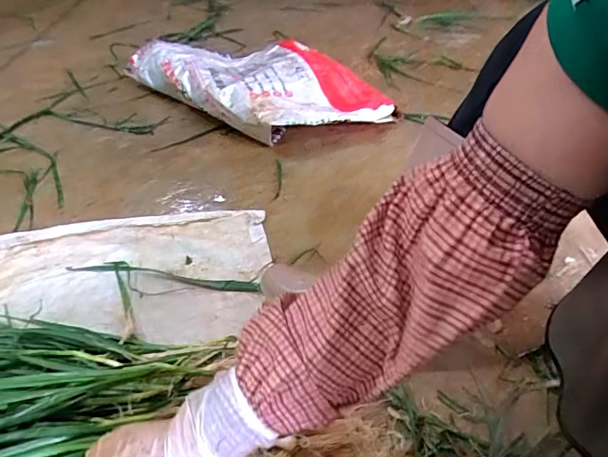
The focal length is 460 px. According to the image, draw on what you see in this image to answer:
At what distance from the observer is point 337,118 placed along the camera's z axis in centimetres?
108.7

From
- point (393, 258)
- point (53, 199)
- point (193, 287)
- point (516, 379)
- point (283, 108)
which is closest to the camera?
point (393, 258)

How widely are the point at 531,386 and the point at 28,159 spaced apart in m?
1.066

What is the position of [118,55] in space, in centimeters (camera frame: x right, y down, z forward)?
(-59.5, -55.3, 146.1)

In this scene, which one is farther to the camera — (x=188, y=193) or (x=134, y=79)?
(x=134, y=79)

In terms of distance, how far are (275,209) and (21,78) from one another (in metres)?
0.887

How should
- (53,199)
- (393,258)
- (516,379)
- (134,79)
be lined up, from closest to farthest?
(393,258), (516,379), (53,199), (134,79)

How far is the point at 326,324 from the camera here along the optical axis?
1.028ft

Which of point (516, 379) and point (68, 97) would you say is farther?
point (68, 97)

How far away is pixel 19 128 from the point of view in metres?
1.111

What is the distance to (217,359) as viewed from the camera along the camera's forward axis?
1.747ft

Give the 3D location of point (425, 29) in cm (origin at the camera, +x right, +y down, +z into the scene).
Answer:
(51.6, -84.7, 194.2)

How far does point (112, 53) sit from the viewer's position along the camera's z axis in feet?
4.820

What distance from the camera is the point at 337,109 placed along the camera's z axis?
1.107 m

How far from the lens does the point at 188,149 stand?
3.534ft

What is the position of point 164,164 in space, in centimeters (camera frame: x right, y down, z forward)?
(-31.5, -14.5, 102.8)

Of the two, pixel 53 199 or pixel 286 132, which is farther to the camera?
pixel 286 132

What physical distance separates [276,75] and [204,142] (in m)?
0.243

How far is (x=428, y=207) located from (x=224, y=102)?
33.94 inches

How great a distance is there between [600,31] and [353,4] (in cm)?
226.9

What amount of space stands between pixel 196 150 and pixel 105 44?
2.321 feet

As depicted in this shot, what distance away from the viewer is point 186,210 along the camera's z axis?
888 mm

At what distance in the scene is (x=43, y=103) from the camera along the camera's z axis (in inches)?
49.31
